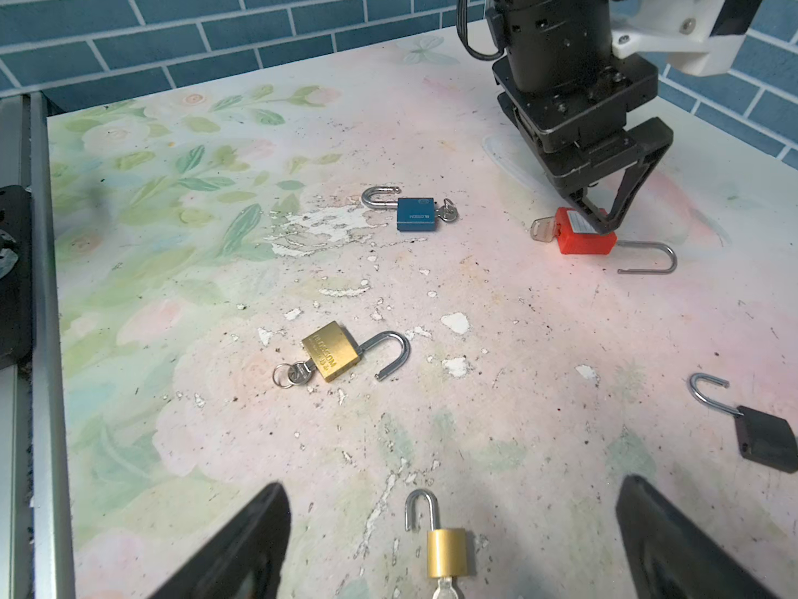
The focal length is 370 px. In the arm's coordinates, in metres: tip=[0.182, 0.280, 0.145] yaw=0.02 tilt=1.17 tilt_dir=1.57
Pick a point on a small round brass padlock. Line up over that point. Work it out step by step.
Small round brass padlock: at (445, 553)
Spot straight below the gripper: (435, 560)
Error right in the picture: about 0.005 m
Error up in the picture: about 0.003 m
Picture right, in the arm's axes = (cos(yaw), sin(yaw)) = (cos(0.02), sin(0.02)) = (1.000, 0.020)
Picture up, in the arm's axes = (-sin(yaw), cos(yaw)) = (-0.020, 1.000)
Move = error right * picture right + error up * picture up = 0.005 * (1.000, 0.020) + 0.003 * (-0.020, 1.000) = (0.005, 0.003) m
Goal = tip + move = (0.182, 0.280) + (0.005, 0.003) = (0.187, 0.283) m
Length of the move = sqrt(0.005^2 + 0.003^2) = 0.006 m
Lined up to begin with (within 0.02 m)? 0.006 < 0.02, so yes
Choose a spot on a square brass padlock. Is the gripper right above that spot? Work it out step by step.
Square brass padlock: at (330, 350)
Spot straight below the gripper: (435, 560)
Error right in the picture: about -0.075 m
Error up in the picture: about 0.113 m
Picture right, in the arm's axes = (cos(yaw), sin(yaw)) = (cos(0.02), sin(0.02)) = (1.000, 0.020)
Picture up, in the arm's axes = (-sin(yaw), cos(yaw)) = (-0.020, 1.000)
Move = error right * picture right + error up * picture up = -0.075 * (1.000, 0.020) + 0.113 * (-0.020, 1.000) = (-0.077, 0.112) m
Goal = tip + move = (0.182, 0.280) + (-0.077, 0.112) = (0.105, 0.392) m
Length of the move = sqrt((-0.077)^2 + 0.112^2) = 0.136 m
Lined up (within 0.02 m)? 0.136 >= 0.02, so no
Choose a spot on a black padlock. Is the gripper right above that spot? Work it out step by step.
Black padlock: at (767, 437)
Spot straight below the gripper: (435, 560)
Error right in the picture: about 0.209 m
Error up in the picture: about 0.059 m
Picture right, in the arm's axes = (cos(yaw), sin(yaw)) = (cos(0.02), sin(0.02)) = (1.000, 0.020)
Picture up, in the arm's axes = (-sin(yaw), cos(yaw)) = (-0.020, 1.000)
Move = error right * picture right + error up * picture up = 0.209 * (1.000, 0.020) + 0.059 * (-0.020, 1.000) = (0.208, 0.063) m
Goal = tip + move = (0.182, 0.280) + (0.208, 0.063) = (0.390, 0.343) m
Length of the move = sqrt(0.208^2 + 0.063^2) = 0.217 m
Lined up (within 0.02 m)? 0.217 >= 0.02, so no
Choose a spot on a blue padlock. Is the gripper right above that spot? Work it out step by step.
Blue padlock: at (416, 213)
Spot straight below the gripper: (435, 560)
Error right in the picture: about -0.020 m
Error up in the picture: about 0.244 m
Picture right, in the arm's axes = (cos(yaw), sin(yaw)) = (cos(0.02), sin(0.02)) = (1.000, 0.020)
Picture up, in the arm's axes = (-sin(yaw), cos(yaw)) = (-0.020, 1.000)
Move = error right * picture right + error up * picture up = -0.020 * (1.000, 0.020) + 0.244 * (-0.020, 1.000) = (-0.025, 0.244) m
Goal = tip + move = (0.182, 0.280) + (-0.025, 0.244) = (0.157, 0.524) m
Length of the move = sqrt((-0.025)^2 + 0.244^2) = 0.245 m
Lined up (within 0.02 m)? 0.245 >= 0.02, so no
